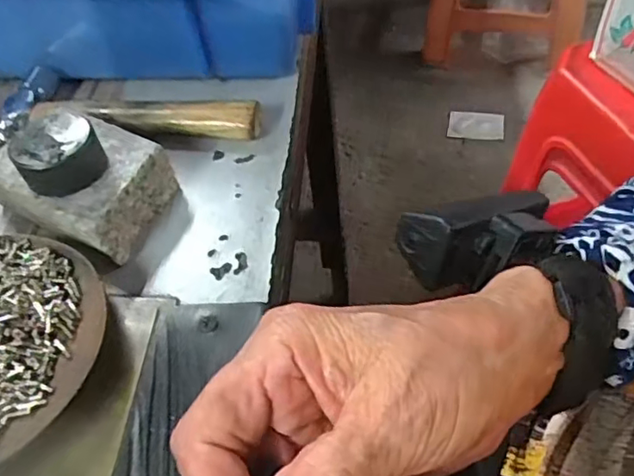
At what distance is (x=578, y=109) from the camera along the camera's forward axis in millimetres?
572

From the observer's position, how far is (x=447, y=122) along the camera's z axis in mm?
1401

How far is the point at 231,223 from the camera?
0.301m

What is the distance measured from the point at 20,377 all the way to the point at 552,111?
55.0 cm

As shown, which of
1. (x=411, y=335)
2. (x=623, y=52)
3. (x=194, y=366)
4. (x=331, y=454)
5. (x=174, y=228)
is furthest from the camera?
(x=623, y=52)

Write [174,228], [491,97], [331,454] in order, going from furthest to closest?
[491,97] > [174,228] > [331,454]

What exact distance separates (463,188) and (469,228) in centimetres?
109.0

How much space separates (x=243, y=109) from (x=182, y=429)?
0.676 ft

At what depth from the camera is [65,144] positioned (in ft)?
0.894

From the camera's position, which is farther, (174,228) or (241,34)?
(241,34)

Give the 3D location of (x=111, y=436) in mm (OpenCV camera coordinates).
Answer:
(-79, 77, 231)

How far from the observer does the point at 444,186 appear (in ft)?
4.219

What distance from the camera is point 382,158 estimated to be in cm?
130.6

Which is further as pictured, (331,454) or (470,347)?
(470,347)

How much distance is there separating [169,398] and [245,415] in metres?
0.073

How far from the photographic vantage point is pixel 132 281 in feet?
0.923

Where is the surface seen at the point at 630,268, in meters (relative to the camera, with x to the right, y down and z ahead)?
(0.123, 0.012, 0.225)

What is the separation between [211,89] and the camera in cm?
38.4

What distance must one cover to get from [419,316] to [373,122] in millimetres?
1262

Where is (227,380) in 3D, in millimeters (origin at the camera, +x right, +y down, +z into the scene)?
(-26, 41, 171)

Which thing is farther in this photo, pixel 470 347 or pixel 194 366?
pixel 194 366

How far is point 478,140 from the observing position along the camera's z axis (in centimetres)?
133.0

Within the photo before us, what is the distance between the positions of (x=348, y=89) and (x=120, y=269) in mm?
1182
